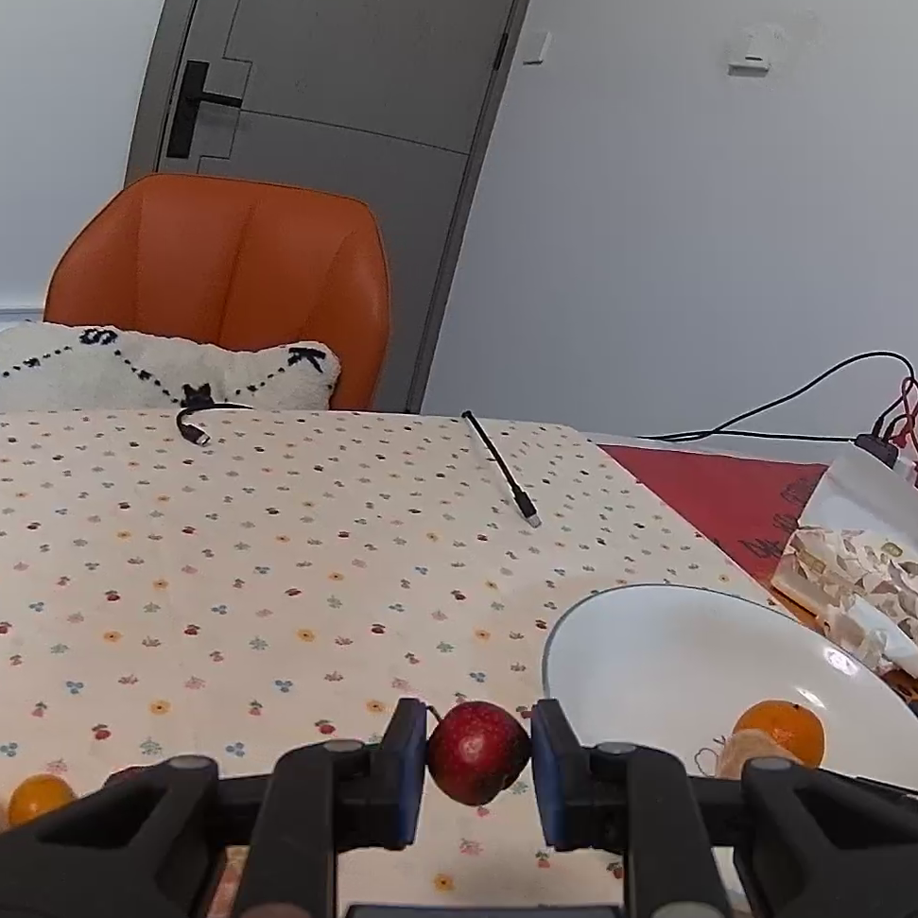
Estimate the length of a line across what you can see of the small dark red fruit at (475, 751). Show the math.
True size ≈ 1.9 cm
Opposite edges: (446, 714), (506, 789)
Apparent size = √((506 - 446)² + (789 - 714)²) = 96 px
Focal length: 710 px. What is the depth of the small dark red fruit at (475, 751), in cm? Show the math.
Depth = focal length × true size / apparent size = 710 × 1.9 / 96 = 14.1 cm
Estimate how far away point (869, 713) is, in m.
0.316
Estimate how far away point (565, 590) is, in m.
0.404
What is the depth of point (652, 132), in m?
1.149
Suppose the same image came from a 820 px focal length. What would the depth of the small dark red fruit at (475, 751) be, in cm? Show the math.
Depth = focal length × true size / apparent size = 820 × 1.9 / 96 = 16.2 cm
